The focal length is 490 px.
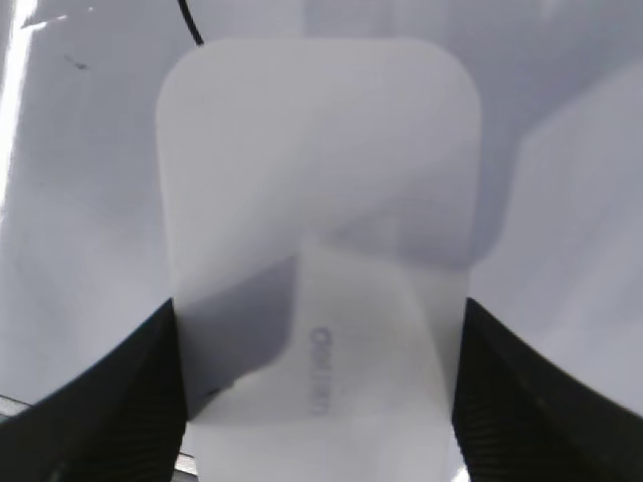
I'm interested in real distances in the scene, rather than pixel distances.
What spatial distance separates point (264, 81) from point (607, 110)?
14.4 centimetres

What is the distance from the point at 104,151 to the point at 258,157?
0.355 feet

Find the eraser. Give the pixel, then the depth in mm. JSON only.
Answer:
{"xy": [316, 192], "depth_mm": 94}

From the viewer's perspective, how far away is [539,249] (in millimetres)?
199

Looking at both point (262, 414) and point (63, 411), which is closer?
point (63, 411)

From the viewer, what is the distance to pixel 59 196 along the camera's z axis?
0.184 m

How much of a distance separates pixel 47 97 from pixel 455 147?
0.478ft

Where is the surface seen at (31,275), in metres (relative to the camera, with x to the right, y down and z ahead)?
(-0.116, 0.021, 0.197)

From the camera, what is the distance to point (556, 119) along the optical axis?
0.591ft

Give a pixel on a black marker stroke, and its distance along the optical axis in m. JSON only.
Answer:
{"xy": [189, 24], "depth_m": 0.163}

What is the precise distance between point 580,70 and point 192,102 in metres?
0.145

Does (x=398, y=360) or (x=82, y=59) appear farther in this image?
(x=82, y=59)

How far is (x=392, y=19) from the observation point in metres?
0.172

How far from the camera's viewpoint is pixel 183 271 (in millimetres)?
98

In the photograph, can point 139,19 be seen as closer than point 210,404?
No

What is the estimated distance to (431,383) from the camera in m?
0.107

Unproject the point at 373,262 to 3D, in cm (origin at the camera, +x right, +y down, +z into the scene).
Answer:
(1.0, 0.8, 9.8)

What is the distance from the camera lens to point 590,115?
17.9cm

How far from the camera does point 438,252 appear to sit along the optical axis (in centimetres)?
9.8
